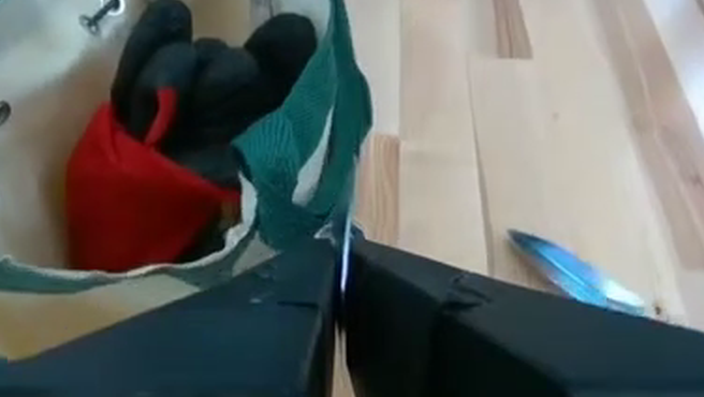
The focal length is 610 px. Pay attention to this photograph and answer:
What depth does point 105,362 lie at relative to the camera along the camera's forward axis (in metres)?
0.048

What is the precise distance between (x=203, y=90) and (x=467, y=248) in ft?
0.522

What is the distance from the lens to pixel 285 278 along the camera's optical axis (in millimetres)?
80

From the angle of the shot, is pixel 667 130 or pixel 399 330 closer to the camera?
pixel 399 330

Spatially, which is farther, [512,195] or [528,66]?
[528,66]

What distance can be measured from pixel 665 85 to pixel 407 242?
0.698 ft

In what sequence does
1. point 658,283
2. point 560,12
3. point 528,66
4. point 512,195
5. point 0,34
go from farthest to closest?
point 560,12, point 528,66, point 512,195, point 658,283, point 0,34

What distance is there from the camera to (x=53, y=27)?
0.215 m

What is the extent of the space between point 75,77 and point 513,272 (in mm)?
220

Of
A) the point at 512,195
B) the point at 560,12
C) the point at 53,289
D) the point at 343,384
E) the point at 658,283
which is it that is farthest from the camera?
the point at 560,12

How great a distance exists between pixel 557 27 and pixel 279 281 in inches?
16.02

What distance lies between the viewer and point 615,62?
1.351 feet

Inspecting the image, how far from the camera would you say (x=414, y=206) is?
32.8 centimetres

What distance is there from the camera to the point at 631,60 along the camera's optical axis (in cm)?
41.4

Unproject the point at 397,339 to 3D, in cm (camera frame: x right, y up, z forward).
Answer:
(0.5, -1.6, 7.1)

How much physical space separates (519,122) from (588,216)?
0.071 m

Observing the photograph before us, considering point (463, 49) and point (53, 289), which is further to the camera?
point (463, 49)

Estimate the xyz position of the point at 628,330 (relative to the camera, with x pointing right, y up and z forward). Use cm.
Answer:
(2.5, -1.2, 6.0)

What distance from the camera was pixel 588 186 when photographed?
0.346 metres

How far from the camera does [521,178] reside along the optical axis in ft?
1.135

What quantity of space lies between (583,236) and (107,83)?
243 mm

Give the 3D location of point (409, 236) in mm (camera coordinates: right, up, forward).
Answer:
(28, -19, 316)

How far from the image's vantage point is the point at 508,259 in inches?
12.33
